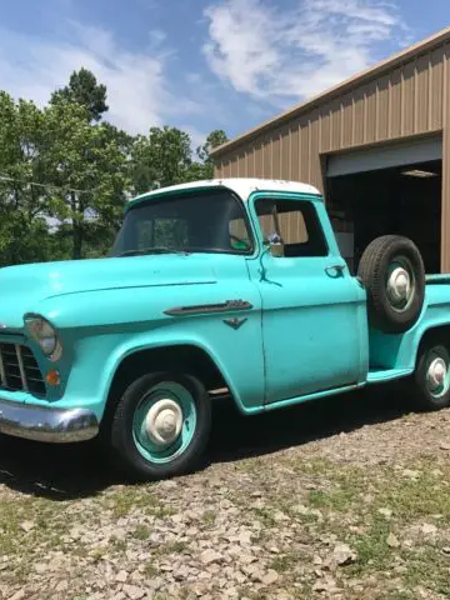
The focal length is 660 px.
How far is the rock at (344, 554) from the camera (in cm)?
328.5
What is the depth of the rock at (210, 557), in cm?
328.9
